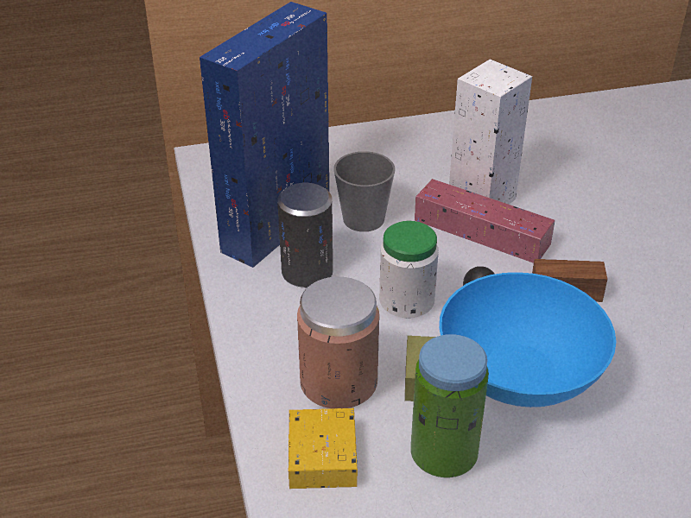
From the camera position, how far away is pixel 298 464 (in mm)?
999

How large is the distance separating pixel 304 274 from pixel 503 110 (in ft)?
1.066

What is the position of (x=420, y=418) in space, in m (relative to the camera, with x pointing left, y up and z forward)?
(-0.074, -0.158, 0.981)

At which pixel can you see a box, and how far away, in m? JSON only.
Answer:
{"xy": [484, 220], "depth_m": 1.289}

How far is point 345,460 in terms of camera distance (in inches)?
39.48

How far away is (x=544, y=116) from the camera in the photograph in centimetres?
156.1

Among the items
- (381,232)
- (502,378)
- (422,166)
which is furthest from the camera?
(422,166)

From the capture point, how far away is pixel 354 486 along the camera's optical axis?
3.322 ft

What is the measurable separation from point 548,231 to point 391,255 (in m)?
0.248

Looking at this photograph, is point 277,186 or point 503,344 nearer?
point 503,344

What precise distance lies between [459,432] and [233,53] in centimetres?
49.4

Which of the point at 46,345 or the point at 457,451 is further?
the point at 46,345

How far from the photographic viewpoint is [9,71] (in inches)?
128.44

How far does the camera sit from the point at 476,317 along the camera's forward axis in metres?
1.167

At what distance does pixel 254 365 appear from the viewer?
3.760 ft

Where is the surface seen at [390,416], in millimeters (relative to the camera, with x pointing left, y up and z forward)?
(-50, -173, 1087)

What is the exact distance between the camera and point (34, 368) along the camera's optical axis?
2228 millimetres

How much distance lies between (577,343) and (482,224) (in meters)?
0.227
